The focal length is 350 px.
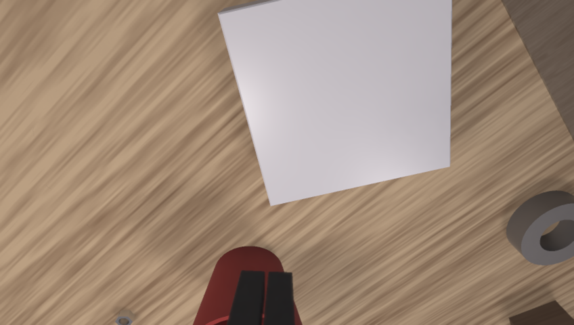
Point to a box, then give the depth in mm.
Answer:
[342, 90], 188 mm

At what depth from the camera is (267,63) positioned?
0.585ft

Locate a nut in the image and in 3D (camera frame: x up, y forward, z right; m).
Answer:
[124,317], at (-0.133, 0.301, -0.139)

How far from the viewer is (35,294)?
11.44 inches

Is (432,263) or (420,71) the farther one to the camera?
(432,263)

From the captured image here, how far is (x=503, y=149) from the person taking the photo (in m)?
0.27

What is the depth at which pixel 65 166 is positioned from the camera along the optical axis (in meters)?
0.24

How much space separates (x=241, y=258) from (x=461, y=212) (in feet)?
0.60

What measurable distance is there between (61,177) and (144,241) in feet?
0.25

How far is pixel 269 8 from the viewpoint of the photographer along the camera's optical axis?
0.17m

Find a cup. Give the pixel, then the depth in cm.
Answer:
(228, 280), 24.6 cm

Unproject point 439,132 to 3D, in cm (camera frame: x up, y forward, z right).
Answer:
(1.8, 20.4, 8.9)

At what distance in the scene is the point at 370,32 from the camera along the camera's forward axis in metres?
0.17

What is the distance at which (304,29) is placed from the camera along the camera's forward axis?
0.17 m

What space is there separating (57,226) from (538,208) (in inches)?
14.63

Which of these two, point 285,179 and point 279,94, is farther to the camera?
point 285,179

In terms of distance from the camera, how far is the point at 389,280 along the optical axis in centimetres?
31.7

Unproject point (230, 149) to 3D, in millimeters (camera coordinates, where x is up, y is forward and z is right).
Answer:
(9, 246, -40)

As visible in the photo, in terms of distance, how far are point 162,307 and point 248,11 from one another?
261 mm

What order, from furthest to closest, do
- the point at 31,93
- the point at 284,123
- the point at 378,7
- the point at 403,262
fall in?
the point at 403,262 → the point at 31,93 → the point at 284,123 → the point at 378,7
